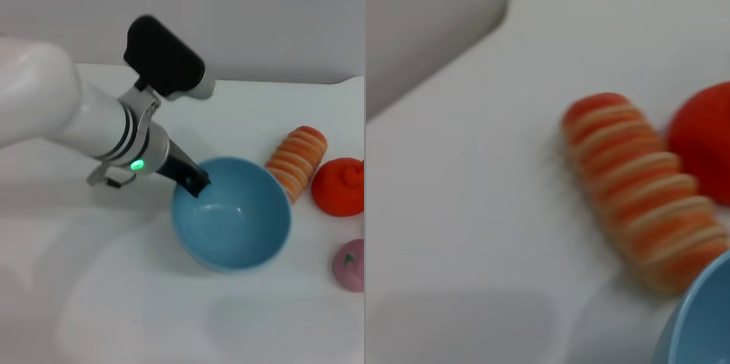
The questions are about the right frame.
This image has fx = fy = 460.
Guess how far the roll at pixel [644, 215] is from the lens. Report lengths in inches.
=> It's 10.5 inches away.
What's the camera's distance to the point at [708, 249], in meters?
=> 0.256 meters, roughly.
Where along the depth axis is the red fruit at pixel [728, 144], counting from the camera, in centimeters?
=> The camera is 28.5 centimeters from the red fruit at pixel [728, 144].
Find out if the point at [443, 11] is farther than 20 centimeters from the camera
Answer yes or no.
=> yes
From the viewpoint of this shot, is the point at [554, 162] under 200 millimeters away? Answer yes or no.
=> no
